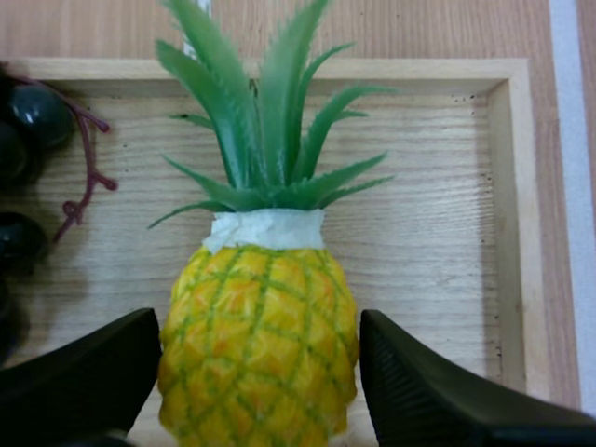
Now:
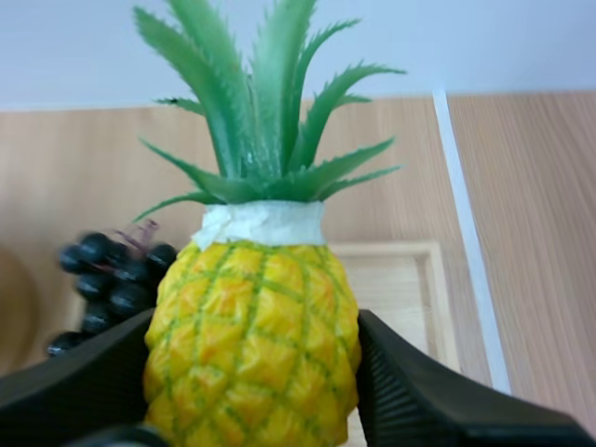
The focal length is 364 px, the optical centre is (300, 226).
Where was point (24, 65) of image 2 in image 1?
out of view
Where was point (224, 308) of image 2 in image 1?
moved
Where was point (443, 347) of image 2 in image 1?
[514, 248]
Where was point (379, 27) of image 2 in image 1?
out of view
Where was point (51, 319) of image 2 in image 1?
out of view
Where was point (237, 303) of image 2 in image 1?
moved
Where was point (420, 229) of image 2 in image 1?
[481, 42]
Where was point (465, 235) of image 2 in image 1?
[560, 54]
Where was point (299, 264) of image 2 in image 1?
moved
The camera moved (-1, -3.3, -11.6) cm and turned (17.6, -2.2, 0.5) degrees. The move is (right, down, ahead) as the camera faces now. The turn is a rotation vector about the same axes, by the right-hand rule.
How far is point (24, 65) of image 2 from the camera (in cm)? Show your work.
Match in image 1: out of view, so can't triangulate
Depth ≈ 28.9 cm
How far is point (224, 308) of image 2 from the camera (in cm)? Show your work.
Match in image 1: it moved, so can't triangulate
Depth ≈ 8.4 cm
